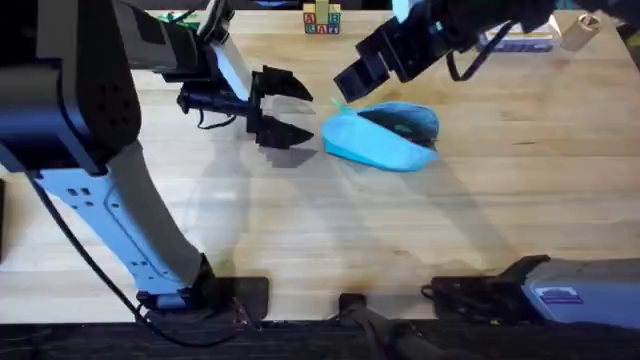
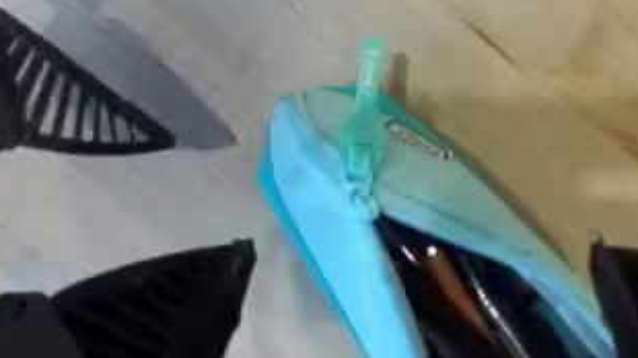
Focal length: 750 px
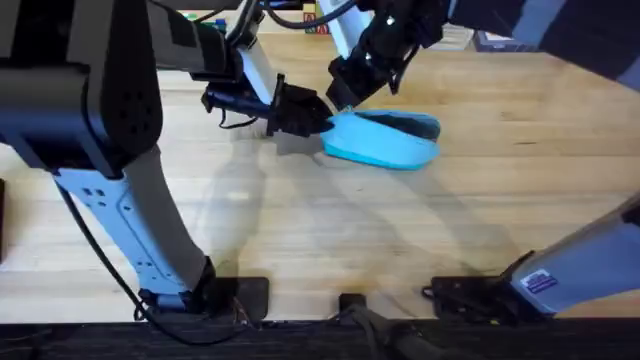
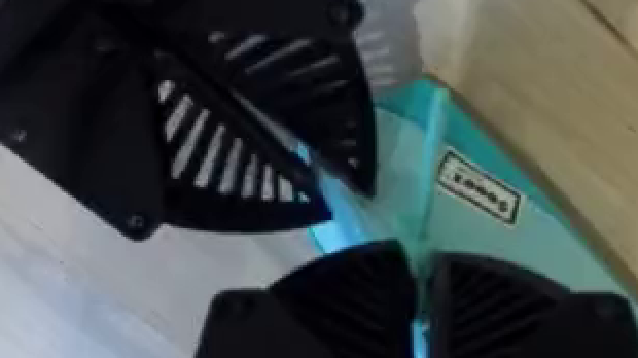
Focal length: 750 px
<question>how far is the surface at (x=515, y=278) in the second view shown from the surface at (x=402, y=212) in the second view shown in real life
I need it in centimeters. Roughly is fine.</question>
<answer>9</answer>
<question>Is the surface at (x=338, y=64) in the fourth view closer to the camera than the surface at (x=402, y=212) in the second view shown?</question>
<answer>yes</answer>
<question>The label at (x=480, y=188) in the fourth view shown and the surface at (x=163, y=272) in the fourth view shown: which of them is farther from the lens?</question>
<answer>surface at (x=163, y=272) in the fourth view shown</answer>
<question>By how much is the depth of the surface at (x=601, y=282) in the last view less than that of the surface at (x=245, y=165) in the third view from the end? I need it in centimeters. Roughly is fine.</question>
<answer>14</answer>
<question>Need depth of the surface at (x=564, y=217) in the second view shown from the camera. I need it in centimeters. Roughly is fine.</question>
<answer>37</answer>
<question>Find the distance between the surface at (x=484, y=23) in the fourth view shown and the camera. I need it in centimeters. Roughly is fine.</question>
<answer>29</answer>
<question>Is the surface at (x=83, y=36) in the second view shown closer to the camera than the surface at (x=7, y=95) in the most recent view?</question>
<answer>no</answer>
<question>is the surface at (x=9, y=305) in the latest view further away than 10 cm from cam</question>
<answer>yes</answer>
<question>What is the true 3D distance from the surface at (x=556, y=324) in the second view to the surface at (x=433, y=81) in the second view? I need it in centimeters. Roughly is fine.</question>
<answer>13</answer>
